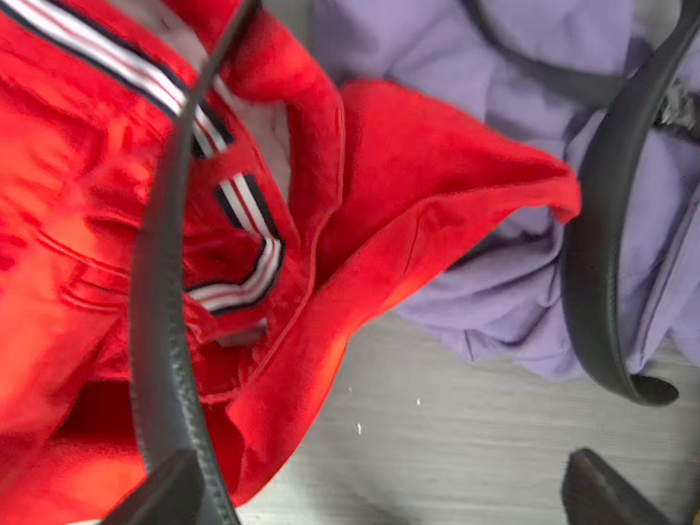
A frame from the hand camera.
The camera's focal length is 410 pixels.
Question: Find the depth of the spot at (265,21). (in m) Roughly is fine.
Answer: About 0.23 m.

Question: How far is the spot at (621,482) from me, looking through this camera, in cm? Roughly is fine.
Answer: About 8 cm.

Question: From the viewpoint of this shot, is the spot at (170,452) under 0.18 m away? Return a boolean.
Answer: True

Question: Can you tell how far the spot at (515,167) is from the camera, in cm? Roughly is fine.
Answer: About 24 cm.

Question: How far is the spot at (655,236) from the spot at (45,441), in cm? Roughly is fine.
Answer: About 36 cm.

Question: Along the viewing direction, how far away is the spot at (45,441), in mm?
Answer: About 214 mm.

